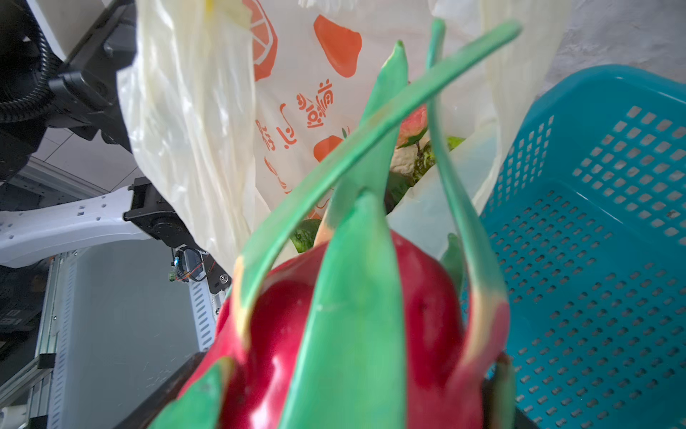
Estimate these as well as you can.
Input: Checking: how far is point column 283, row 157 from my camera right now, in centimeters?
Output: The camera is 24.8 cm from point column 283, row 157.
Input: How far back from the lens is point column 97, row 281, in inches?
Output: I'd say 23.3 in.
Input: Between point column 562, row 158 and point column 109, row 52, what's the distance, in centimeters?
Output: Approximately 40.8 cm.
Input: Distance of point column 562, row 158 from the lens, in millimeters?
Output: Somewhere near 257 mm.
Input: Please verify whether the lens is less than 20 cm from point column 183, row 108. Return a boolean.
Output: True
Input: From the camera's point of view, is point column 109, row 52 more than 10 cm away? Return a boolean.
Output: True
